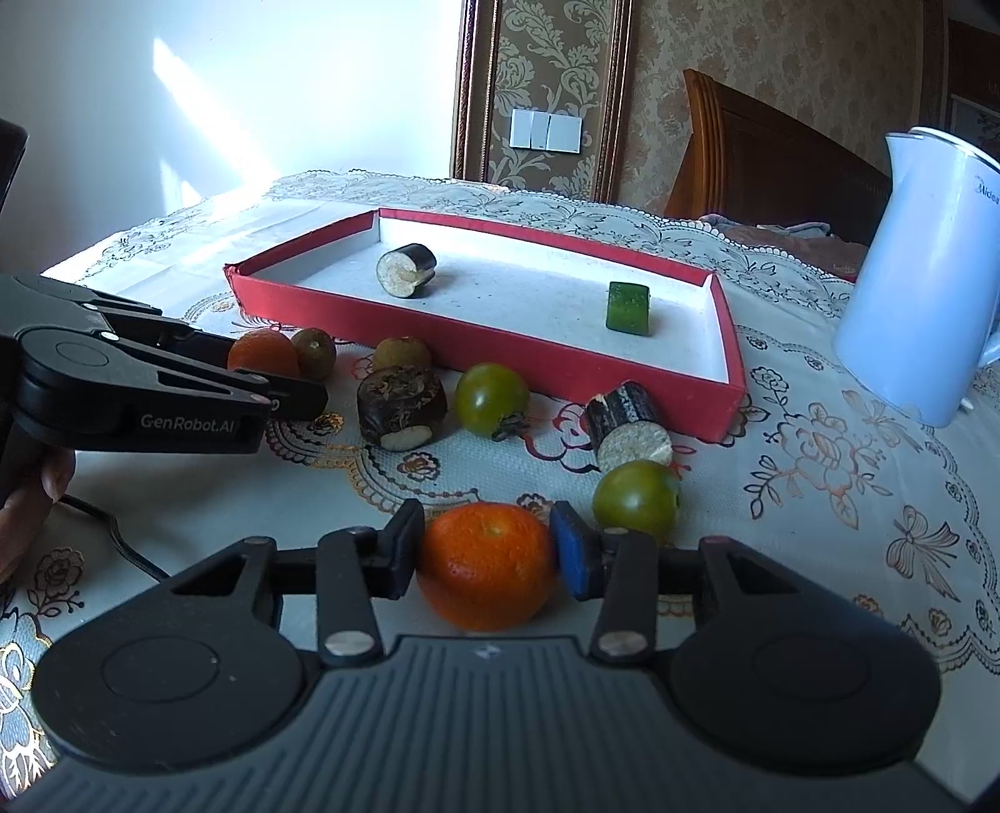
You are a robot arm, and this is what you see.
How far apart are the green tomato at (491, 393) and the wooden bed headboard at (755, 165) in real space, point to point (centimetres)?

135.2 centimetres

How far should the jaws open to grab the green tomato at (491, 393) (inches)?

1.3 inches

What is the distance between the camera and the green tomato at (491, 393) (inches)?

7.9 inches

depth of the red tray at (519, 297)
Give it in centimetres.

33.6 centimetres

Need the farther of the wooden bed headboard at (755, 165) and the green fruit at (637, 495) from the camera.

The wooden bed headboard

